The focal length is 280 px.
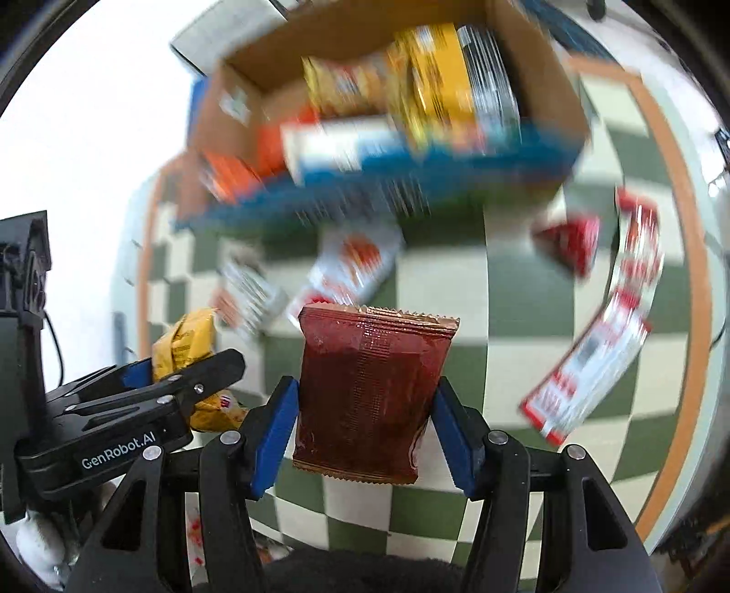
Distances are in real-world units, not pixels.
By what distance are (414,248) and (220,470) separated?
0.235 meters

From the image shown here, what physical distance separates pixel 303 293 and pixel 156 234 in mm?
395

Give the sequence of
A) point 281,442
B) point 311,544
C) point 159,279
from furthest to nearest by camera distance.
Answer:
point 159,279, point 311,544, point 281,442

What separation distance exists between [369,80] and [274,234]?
0.667ft

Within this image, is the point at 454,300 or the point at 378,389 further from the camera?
the point at 454,300

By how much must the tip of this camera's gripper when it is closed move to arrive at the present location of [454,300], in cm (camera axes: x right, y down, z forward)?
(8.1, -4.5, 11.0)

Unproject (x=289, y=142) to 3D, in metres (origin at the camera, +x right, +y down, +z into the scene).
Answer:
(-0.068, -0.157, 0.224)

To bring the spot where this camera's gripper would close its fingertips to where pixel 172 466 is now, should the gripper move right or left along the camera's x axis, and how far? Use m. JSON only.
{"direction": "left", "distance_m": 0.058}

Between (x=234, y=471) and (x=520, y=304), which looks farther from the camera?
(x=520, y=304)

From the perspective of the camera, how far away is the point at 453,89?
191mm

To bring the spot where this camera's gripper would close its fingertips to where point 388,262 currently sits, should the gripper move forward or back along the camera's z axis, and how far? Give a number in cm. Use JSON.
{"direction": "forward", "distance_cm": 13.3}

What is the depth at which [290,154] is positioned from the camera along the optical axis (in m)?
0.226

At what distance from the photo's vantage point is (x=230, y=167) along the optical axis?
0.856 feet

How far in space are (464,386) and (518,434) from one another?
0.074m

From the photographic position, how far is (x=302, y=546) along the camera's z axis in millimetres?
304

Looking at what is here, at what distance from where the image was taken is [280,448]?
0.281ft

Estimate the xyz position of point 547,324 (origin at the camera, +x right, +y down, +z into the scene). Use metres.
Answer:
(0.161, 0.012, 0.206)

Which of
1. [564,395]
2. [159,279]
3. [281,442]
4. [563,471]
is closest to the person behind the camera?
[563,471]

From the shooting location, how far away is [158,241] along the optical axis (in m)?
0.429

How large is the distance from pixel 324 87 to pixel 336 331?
28.5 cm

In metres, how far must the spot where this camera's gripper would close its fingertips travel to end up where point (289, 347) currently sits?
0.194

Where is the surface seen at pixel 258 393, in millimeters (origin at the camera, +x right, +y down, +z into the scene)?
(-127, 103, 321)

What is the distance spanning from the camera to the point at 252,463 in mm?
67

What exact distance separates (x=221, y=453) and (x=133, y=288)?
62.1 centimetres

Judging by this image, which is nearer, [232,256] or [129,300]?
[232,256]

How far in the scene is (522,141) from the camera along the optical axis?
0.131 meters

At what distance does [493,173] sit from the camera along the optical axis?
0.564ft
